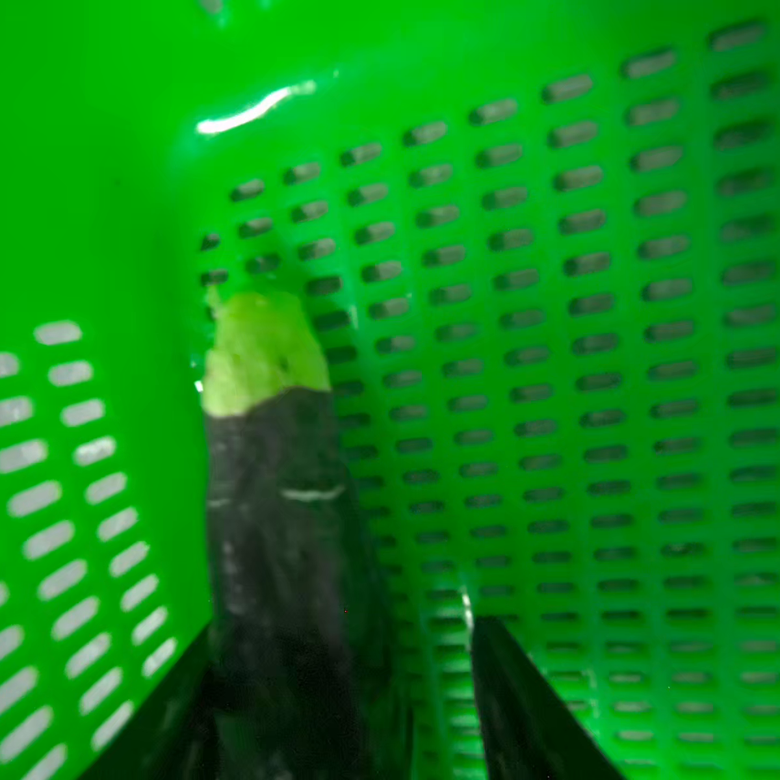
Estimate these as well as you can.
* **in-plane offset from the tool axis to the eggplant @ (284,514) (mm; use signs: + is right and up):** -13, 37
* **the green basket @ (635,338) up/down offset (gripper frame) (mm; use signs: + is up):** 60
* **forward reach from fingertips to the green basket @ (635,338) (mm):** 13
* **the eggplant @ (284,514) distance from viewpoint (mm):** 74
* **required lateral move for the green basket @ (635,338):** right
